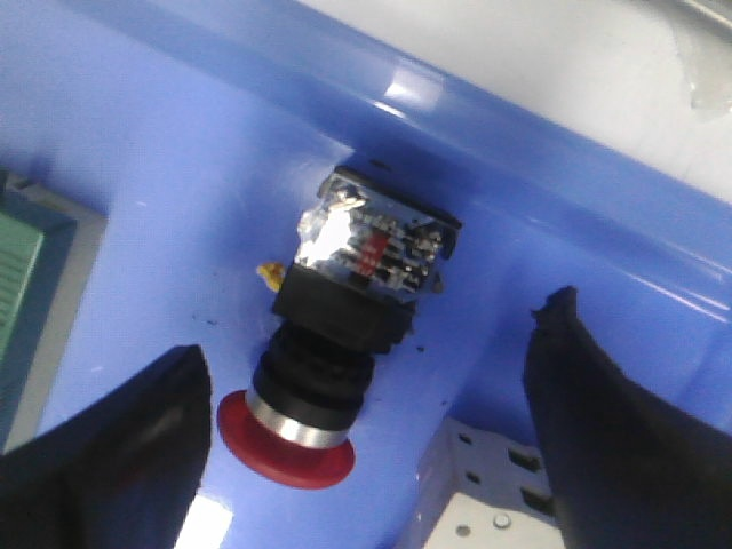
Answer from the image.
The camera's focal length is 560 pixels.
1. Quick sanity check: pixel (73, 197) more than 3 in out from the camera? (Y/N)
Y
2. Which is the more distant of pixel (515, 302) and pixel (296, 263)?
pixel (515, 302)
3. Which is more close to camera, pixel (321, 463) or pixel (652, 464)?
pixel (652, 464)
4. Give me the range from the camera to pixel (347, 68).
around 5.4 in
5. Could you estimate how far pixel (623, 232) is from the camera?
around 5.7 in
